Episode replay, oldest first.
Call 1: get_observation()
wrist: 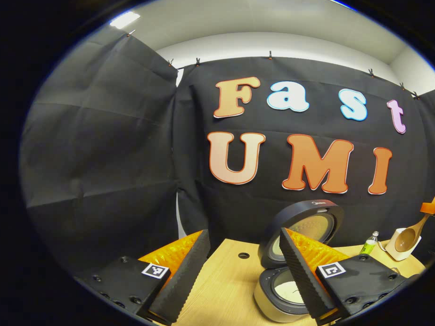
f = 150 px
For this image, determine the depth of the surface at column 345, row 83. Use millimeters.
538 millimeters
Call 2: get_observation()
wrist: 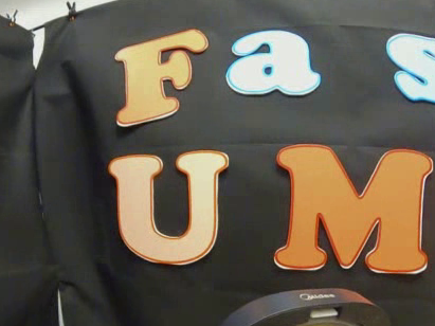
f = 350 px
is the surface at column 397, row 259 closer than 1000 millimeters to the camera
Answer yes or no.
yes
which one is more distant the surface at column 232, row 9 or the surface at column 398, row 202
the surface at column 232, row 9
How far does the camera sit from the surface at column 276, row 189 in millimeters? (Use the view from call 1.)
715 millimeters
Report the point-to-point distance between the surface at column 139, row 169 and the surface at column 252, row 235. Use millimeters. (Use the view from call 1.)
764 millimeters
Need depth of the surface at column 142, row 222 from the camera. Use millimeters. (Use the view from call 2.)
851 millimeters
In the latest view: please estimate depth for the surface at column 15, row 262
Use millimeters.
758 millimeters
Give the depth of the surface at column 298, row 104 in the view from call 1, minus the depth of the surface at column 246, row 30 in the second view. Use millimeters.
-215 millimeters
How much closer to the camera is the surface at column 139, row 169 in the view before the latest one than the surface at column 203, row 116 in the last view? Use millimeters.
150 millimeters
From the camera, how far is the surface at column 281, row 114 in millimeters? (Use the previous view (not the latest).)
709 millimeters
